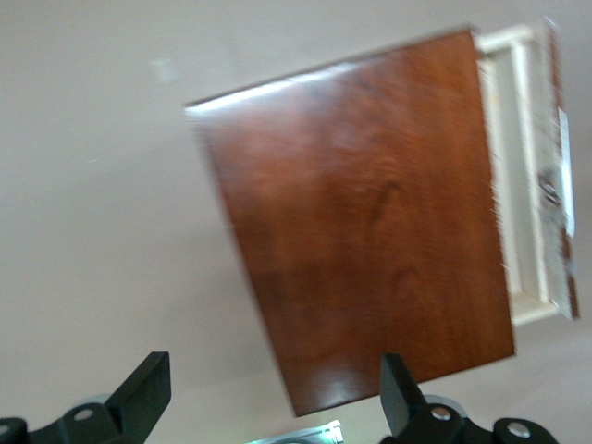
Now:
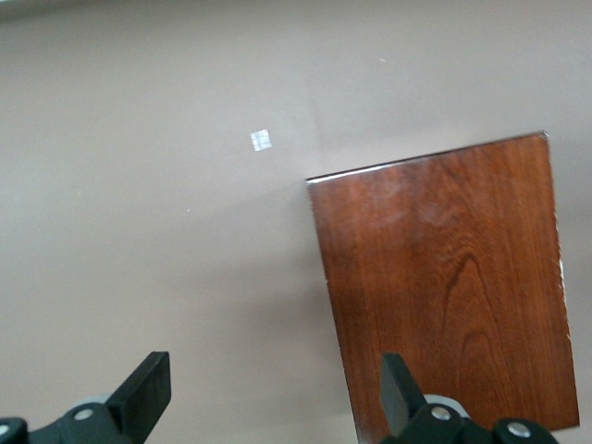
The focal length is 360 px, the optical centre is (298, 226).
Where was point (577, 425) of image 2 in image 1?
[514, 354]
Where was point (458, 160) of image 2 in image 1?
[374, 69]
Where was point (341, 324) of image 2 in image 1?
[253, 273]
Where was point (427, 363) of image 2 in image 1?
[354, 308]
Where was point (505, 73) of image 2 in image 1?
out of view
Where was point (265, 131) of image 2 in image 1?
[169, 60]
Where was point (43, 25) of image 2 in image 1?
out of view
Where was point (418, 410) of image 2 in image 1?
on the gripper
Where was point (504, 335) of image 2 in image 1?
[435, 270]
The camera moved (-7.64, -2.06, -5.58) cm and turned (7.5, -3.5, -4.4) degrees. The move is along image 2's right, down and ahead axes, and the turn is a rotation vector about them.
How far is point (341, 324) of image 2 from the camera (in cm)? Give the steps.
In image 1: (253, 273)
Lens distortion: small
With the camera's turn undone = (253, 273) rotated by (-7.5, 3.5, 4.4) degrees = (269, 319)
Disparity in x = 269 − 341 = -72 px
Pixels from centre = 269 − 298 = -29 px
Depth = (focal length × move right − pixels from centre × move ahead) / disparity = (360 × (-7.64) − (-29) × (-5.58)) / (-72) = (-2750.4 − 161.82) / (-72) = -2912.22 / (-72) = 40.4 cm
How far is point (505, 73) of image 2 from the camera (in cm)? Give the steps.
In image 1: out of view, so can't triangulate
Depth ≈ 56.1 cm
